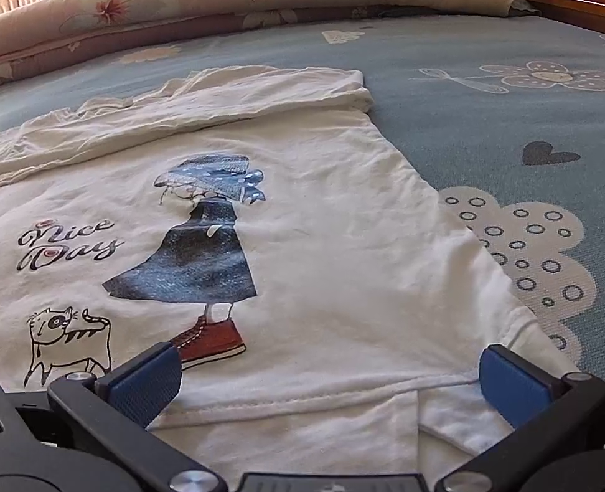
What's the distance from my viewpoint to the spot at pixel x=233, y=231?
23.0 centimeters
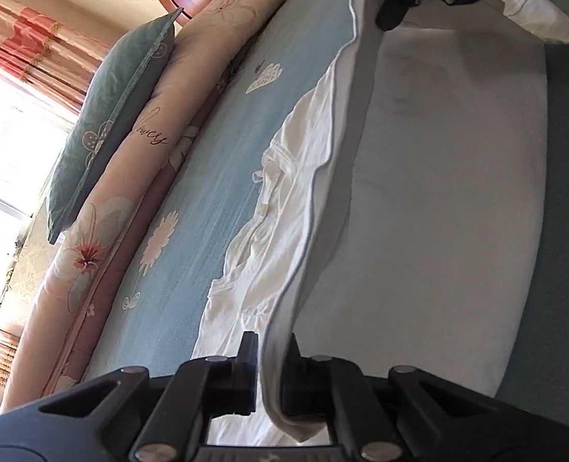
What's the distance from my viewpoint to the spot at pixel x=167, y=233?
73.4 centimeters
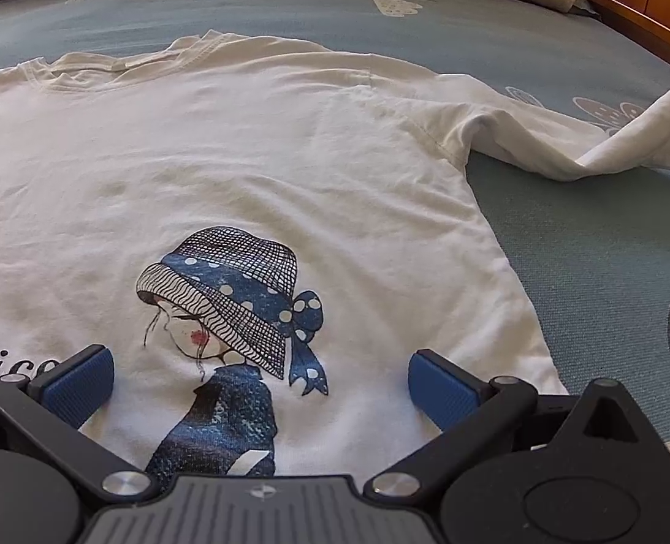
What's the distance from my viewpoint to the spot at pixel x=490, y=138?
23.3 centimeters
